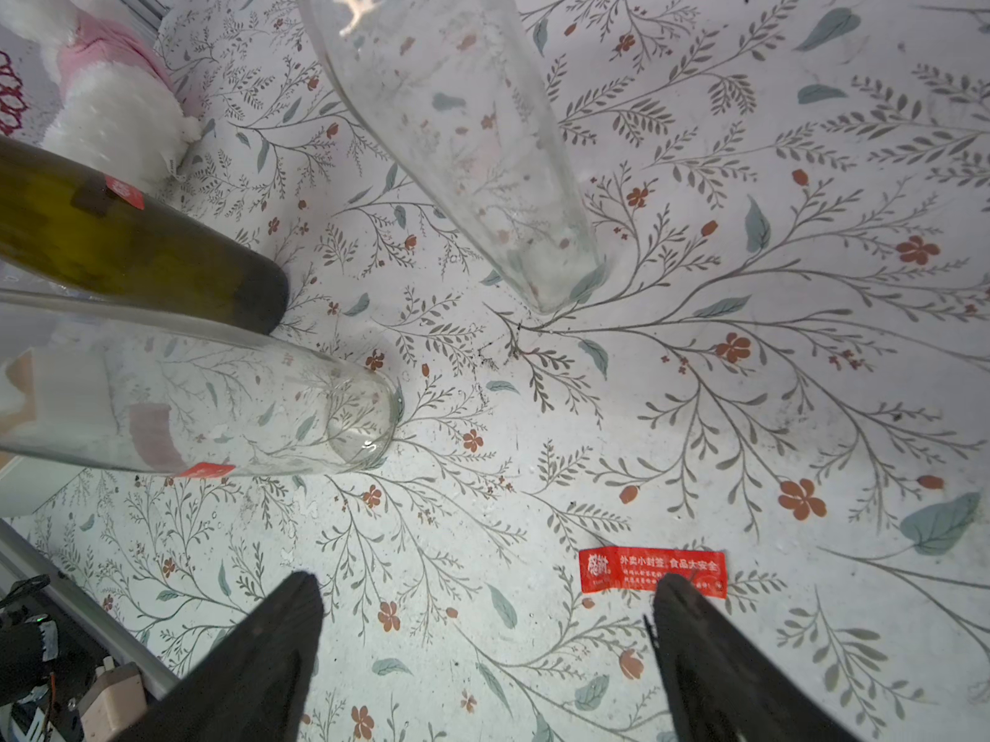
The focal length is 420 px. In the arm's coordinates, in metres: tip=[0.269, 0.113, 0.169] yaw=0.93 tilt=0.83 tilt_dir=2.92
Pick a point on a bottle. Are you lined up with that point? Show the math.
Bottle: at (27, 204)
Where the gripper would land if it went straight down: (605, 533)
Gap right in the image ≈ -0.286 m
Gap up in the image ≈ 0.167 m
Image right, in the arm's axes = (cos(yaw), sin(yaw)) = (cos(0.93), sin(0.93)) = (0.598, 0.802)
Image up, in the arm's axes = (-sin(yaw), cos(yaw)) = (-0.802, 0.598)
Move = gap right × image right + gap up × image up = -0.286 × (0.598, 0.802) + 0.167 × (-0.802, 0.598) = (-0.305, -0.130) m
Target = tip + move = (0.269, 0.113) + (-0.305, -0.130) = (-0.036, -0.017) m
Distance to move = √((-0.305)² + (-0.130)²) = 0.332 m
Lined up (within 0.02 m)? 0.332 ≥ 0.02, so no
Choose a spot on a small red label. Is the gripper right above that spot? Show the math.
Small red label: at (117, 187)
Where the gripper would land if it went straight down: (605, 533)
Gap right in the image ≈ -0.278 m
Gap up in the image ≈ 0.201 m
Image right, in the arm's axes = (cos(yaw), sin(yaw)) = (cos(0.93), sin(0.93)) = (0.598, 0.802)
Image up, in the arm's axes = (-sin(yaw), cos(yaw)) = (-0.802, 0.598)
Move = gap right × image right + gap up × image up = -0.278 × (0.598, 0.802) + 0.201 × (-0.802, 0.598) = (-0.327, -0.103) m
Target = tip + move = (0.269, 0.113) + (-0.327, -0.103) = (-0.058, 0.010) m
Distance to move = √((-0.327)² + (-0.103)²) = 0.343 m
Lined up (within 0.02 m)? 0.343 ≥ 0.02, so no
